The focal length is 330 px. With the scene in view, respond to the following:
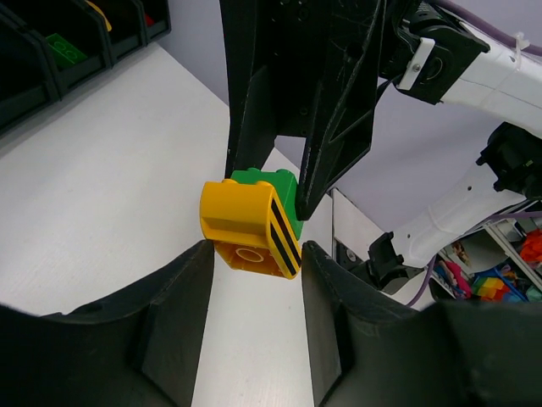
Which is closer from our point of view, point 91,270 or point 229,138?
point 229,138

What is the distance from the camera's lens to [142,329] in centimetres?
6.7

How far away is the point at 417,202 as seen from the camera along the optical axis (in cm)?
86.2

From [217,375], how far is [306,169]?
30.5cm

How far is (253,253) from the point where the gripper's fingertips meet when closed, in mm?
4

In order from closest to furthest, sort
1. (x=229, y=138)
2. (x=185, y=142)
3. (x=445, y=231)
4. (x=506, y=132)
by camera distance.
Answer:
(x=229, y=138)
(x=506, y=132)
(x=445, y=231)
(x=185, y=142)

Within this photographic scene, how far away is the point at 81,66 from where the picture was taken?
0.418 meters

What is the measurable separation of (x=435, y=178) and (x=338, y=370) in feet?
2.781

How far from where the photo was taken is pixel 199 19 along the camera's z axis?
662 millimetres

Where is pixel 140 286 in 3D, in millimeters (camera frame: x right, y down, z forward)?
(-35, 21, 91)

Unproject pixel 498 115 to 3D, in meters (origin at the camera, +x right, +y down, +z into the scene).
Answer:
(0.226, -0.091, 0.321)

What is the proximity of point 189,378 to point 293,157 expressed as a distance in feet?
2.436

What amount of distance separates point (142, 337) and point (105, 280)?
31.1cm

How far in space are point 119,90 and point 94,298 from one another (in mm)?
335

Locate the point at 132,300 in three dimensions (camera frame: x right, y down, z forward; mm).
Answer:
(-32, 22, 79)

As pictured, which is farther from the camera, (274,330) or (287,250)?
(274,330)

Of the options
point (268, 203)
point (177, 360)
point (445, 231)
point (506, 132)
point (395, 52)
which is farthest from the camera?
point (445, 231)

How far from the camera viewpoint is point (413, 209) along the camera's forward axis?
878mm

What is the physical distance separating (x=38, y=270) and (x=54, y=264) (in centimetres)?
1.5

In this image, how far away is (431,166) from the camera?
0.792 meters

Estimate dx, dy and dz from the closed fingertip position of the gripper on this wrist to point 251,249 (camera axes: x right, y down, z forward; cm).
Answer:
(-0.1, 0.1, -0.7)

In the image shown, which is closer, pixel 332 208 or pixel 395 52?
pixel 395 52

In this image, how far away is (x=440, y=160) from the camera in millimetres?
778

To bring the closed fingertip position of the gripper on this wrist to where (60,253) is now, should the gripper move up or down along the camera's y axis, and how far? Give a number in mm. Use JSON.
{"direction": "down", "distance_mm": 27}

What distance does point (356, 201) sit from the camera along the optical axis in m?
0.890

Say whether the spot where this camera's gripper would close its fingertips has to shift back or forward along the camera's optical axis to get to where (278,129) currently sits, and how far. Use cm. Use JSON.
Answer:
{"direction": "forward", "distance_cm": 7.2}

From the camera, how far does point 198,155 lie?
55.5 centimetres
